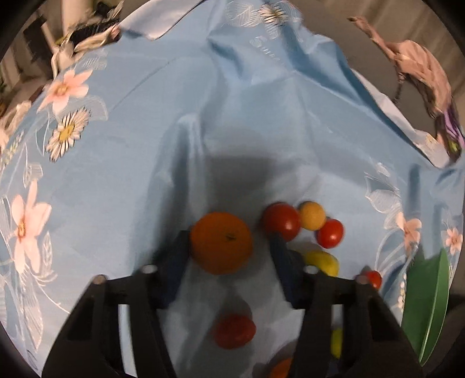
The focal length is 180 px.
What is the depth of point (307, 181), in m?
0.145
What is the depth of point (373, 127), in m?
0.293
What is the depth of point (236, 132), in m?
0.142
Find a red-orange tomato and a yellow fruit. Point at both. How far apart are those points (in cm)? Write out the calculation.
Red-orange tomato: pixel (280, 217), depth ~ 12.4 cm
Yellow fruit: pixel (325, 261), depth ~ 11.5 cm
Offset across the image ~ 5.0 cm
Depth offset = 12.4 - 11.5 = 0.9 cm
Distance = sqrt(offset across the image**2 + depth offset**2) = sqrt(5.0**2 + 0.9**2) = 5.1 cm
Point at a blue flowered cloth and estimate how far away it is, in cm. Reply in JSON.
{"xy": [239, 112], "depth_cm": 16.8}
